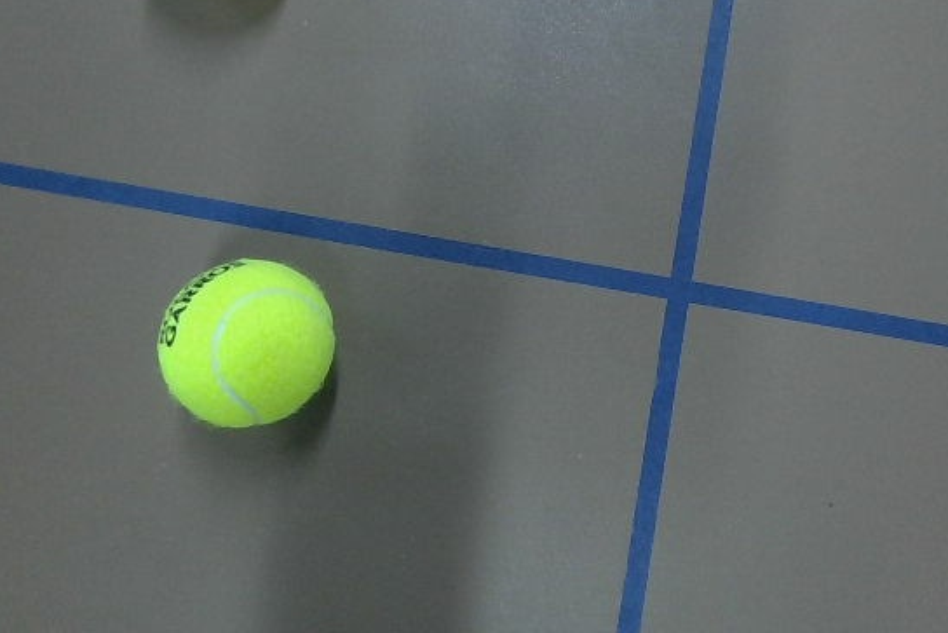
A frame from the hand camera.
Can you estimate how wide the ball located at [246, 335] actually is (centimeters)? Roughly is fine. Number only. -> 7
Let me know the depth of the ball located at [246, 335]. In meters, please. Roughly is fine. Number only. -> 0.31
